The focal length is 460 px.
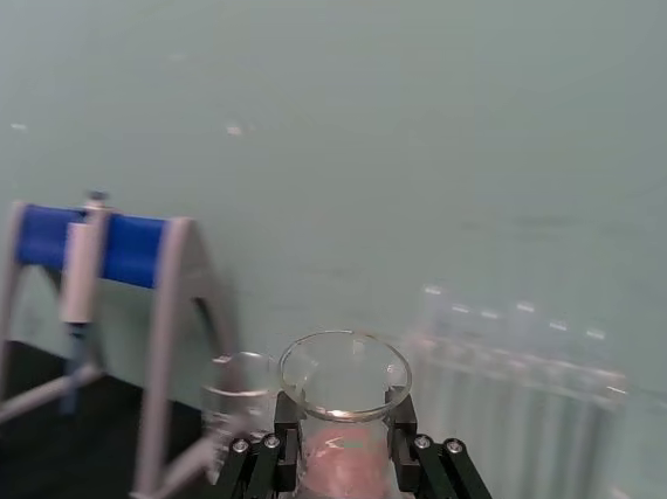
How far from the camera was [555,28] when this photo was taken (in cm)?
34.0

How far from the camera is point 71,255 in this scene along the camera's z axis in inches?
18.12

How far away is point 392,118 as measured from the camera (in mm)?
410

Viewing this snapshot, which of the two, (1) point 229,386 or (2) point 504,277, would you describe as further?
(1) point 229,386

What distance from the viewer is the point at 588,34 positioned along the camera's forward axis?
0.331m

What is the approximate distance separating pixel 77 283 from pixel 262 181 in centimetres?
21.6

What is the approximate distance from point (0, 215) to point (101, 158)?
30.1cm

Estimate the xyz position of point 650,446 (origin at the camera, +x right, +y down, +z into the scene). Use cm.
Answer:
(24.6, 15.4, 35.7)

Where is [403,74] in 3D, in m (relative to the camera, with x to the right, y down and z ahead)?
(0.059, -0.150, 0.399)

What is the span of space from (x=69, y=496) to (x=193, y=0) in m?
0.527

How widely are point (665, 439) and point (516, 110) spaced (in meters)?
0.277

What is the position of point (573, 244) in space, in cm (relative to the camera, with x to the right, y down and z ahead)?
(18.5, -0.3, 35.7)

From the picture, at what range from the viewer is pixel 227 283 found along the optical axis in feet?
1.779

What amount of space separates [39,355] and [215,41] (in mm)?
600

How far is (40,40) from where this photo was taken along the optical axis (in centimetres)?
62.8

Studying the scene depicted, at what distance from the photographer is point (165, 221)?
0.451m

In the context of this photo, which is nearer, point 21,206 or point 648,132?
point 648,132

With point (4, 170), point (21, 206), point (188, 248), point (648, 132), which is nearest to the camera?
point (648, 132)

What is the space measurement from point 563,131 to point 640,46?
6.9 cm

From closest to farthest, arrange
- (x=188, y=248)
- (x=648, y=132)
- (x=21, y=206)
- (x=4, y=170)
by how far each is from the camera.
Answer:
(x=648, y=132), (x=188, y=248), (x=21, y=206), (x=4, y=170)

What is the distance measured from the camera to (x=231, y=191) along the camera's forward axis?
1.688 feet

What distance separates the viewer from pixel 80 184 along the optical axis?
0.644m

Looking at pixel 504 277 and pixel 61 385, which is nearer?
pixel 504 277
